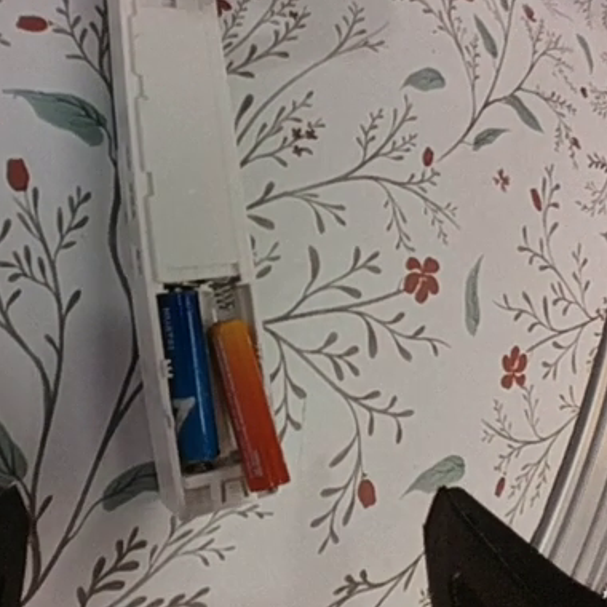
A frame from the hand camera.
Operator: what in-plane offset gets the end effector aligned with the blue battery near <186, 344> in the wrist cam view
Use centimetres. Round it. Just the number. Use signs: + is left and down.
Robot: [1, -1]
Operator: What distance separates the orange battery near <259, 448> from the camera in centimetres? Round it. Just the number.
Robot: 12
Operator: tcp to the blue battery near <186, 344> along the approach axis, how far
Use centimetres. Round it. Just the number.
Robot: 4
